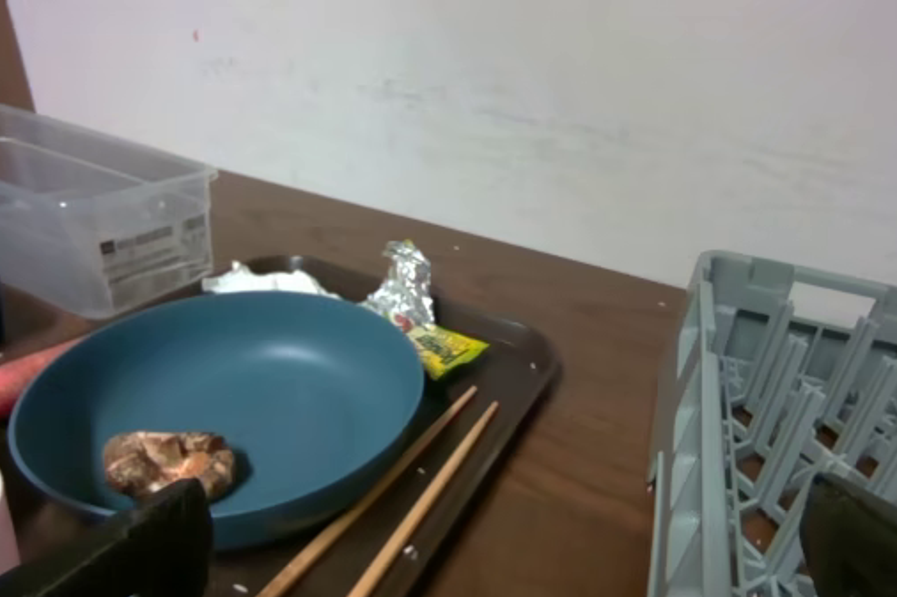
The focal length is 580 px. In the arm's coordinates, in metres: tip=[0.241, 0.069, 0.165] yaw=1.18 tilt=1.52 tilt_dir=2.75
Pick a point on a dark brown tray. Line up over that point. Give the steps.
Dark brown tray: at (513, 371)
Going straight down, the gripper lands: below the image
Offset right in the image ≈ 0.014 m
Offset up in the image ≈ 0.303 m
Image right, in the arm's axes = (cos(yaw), sin(yaw)) = (cos(1.18), sin(1.18)) = (0.381, 0.925)
Image up, in the arm's axes = (-sin(yaw), cos(yaw)) = (-0.925, 0.381)
Move = offset right × image right + offset up × image up = 0.014 × (0.381, 0.925) + 0.303 × (-0.925, 0.381) = (-0.275, 0.128) m
Target = tip + move = (0.241, 0.069) + (-0.275, 0.128) = (-0.034, 0.197) m
Length of the move = √((-0.275)² + 0.128²) = 0.303 m
Lined up before moving (within 0.02 m)? 0.303 ≥ 0.02, so no
